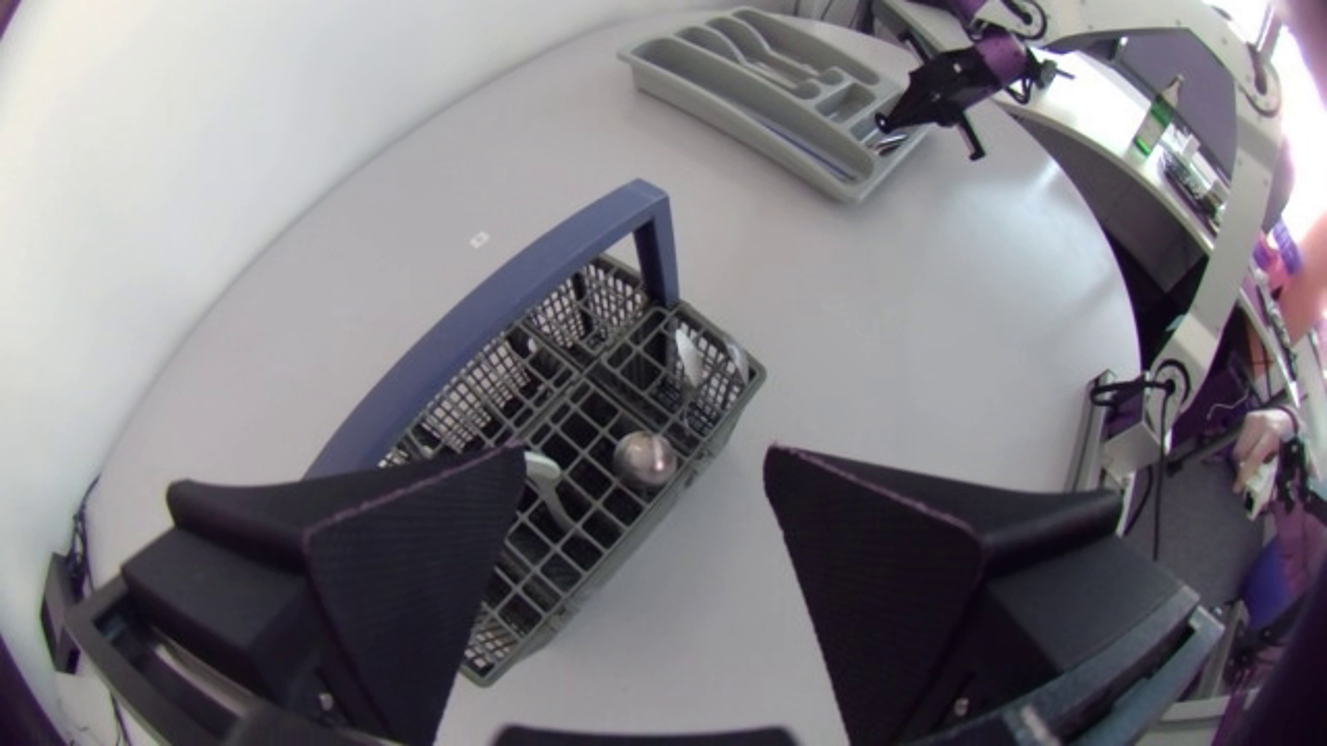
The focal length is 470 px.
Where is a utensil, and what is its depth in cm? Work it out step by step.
Location: (643, 454)
Edge pixels: (614, 460), (676, 460)
Size in the image = 676 - 614 = 62 px
Actual size ≈ 2.8 cm
Distance from the camera = focal length * actual size / size in the image = 470 * 2.8 / 62 = 21.2 cm
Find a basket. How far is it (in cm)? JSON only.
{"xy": [565, 382], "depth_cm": 24.1}
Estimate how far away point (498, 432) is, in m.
0.229
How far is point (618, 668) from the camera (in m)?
0.264
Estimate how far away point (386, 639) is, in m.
0.049
